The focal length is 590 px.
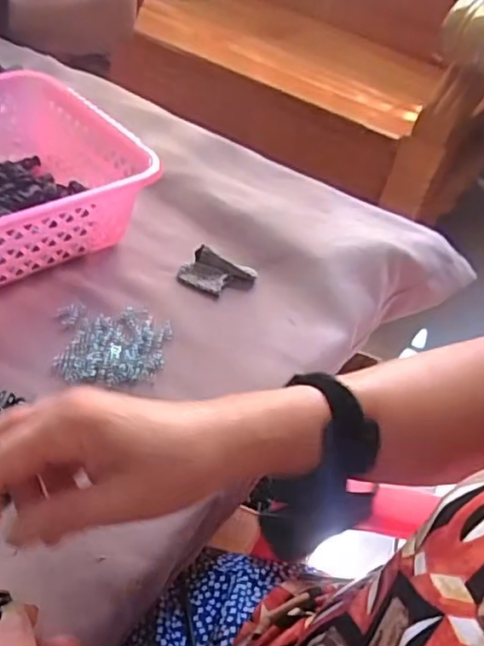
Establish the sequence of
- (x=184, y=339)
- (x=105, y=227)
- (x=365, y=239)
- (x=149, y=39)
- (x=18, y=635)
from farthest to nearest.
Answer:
(x=149, y=39) > (x=365, y=239) > (x=105, y=227) > (x=184, y=339) > (x=18, y=635)

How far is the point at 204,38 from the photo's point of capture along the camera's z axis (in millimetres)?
1596

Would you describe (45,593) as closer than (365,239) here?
Yes

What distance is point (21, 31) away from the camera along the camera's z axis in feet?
2.940

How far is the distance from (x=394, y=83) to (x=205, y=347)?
1.306 m

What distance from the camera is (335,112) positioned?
1412 millimetres

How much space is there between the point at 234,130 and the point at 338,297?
112.9cm

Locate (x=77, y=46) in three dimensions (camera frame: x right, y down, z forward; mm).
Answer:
(-242, -383, 930)

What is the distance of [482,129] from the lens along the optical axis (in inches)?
66.80

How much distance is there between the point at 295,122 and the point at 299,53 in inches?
11.77

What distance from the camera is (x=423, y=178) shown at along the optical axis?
128.5 centimetres

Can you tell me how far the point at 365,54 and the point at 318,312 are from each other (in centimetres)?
140.0

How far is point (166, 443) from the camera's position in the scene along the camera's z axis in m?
0.268

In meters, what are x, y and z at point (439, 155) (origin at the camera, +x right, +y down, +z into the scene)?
(0.347, -0.283, 1.213)

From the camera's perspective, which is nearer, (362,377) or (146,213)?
(362,377)

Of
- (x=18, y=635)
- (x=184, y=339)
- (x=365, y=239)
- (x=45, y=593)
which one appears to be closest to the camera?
(x=18, y=635)

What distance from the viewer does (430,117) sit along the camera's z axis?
4.043 feet

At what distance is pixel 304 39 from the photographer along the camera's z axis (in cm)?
181.7

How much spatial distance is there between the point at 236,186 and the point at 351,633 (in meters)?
0.466

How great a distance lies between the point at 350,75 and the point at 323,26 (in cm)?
42.5

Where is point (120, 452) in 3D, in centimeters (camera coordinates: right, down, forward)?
(-5.5, 5.9, 25.8)

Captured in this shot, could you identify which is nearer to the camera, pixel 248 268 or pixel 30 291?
pixel 30 291

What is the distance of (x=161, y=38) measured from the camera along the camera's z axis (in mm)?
1591
